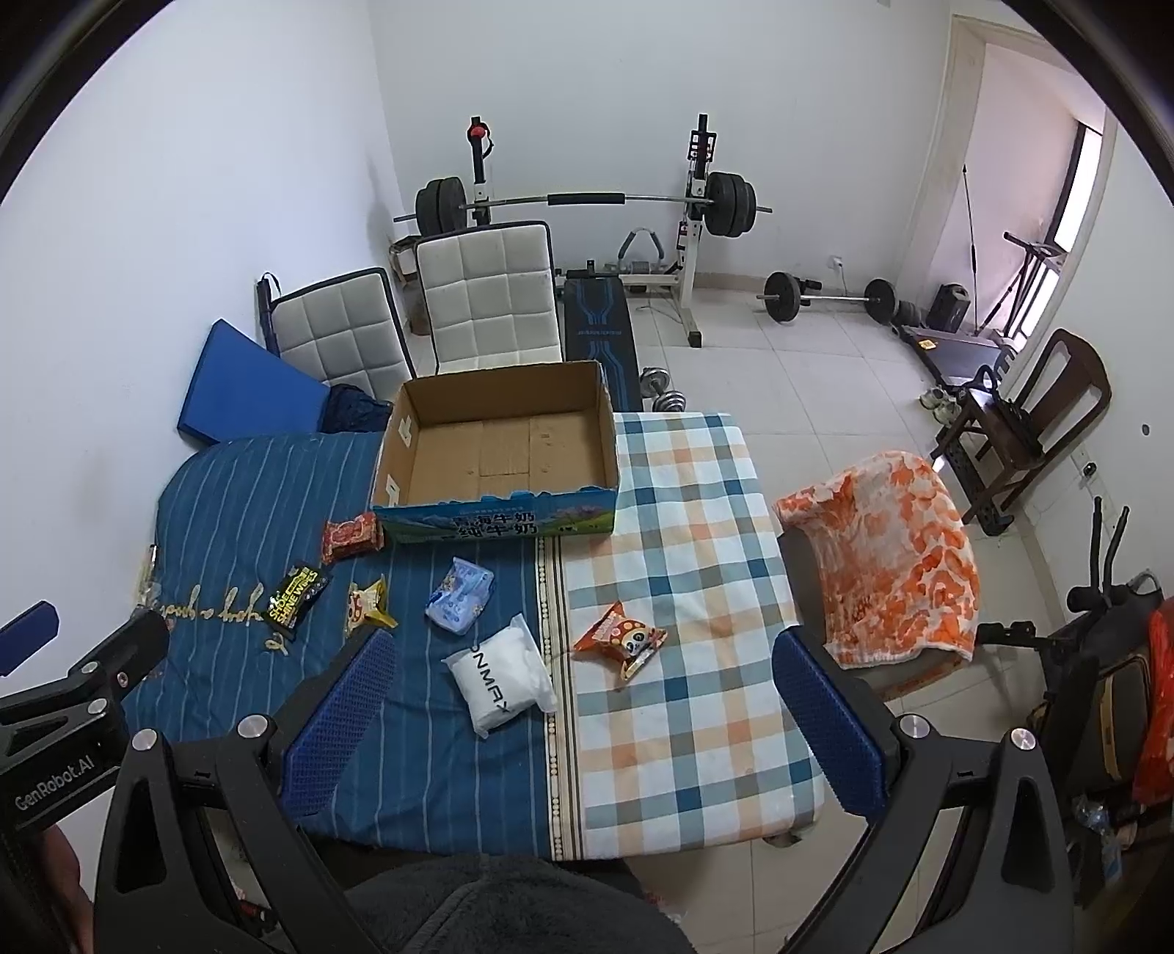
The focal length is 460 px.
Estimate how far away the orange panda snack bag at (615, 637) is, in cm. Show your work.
Physical size: about 8.0 cm
Edges: (594, 624), (649, 658)
Size in the image = sqrt((649 - 594)^2 + (658 - 624)^2) = 65 px
Depth = focal length * physical size / size in the image = 460 * 8.0 / 65 = 56.6 cm
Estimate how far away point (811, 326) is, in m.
2.196
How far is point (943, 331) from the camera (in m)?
2.181
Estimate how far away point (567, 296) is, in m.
1.966
